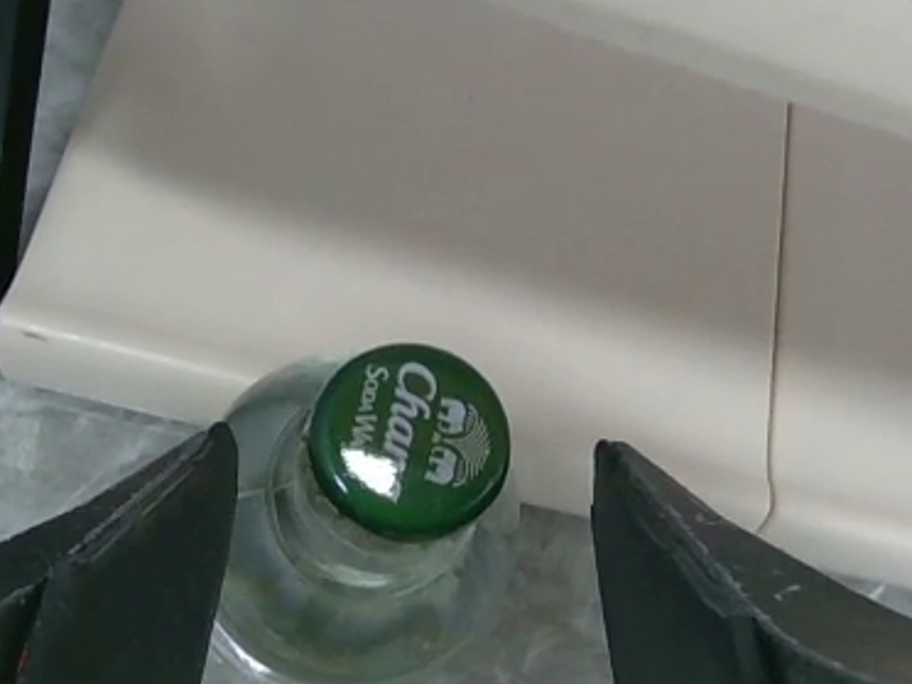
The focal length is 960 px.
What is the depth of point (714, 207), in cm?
32.7
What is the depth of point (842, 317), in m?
0.323
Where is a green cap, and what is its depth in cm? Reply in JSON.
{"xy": [408, 430], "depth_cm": 12.5}
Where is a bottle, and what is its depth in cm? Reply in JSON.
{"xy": [368, 570], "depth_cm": 14.1}
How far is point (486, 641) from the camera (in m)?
0.286
